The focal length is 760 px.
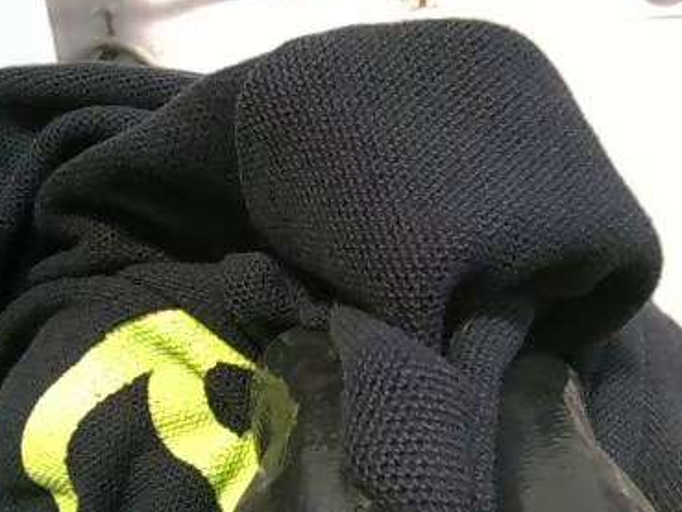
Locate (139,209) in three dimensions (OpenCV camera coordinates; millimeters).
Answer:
(-30, -7, 112)

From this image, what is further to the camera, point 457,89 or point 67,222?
point 67,222

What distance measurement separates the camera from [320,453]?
6.2 centimetres

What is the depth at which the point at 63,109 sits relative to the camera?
119 millimetres

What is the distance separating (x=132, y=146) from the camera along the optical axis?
0.337 ft

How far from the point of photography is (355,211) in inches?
2.96

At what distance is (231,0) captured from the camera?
0.470 meters

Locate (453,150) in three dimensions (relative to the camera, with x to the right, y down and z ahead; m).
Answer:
(0.011, -0.010, 0.074)

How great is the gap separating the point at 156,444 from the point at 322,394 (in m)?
0.047

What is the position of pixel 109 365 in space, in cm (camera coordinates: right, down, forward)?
(-3.4, 1.6, 11.0)

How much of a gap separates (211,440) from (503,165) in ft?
0.188

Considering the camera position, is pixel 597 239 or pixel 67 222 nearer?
pixel 597 239

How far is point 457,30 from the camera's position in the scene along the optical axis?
79mm

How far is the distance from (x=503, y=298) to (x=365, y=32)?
3.1cm

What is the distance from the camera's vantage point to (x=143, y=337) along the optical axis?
110 mm

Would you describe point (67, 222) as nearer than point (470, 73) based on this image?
No

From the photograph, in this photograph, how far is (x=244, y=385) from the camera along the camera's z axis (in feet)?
0.345

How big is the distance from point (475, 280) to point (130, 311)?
0.059 meters

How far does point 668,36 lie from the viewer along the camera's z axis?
0.468 meters
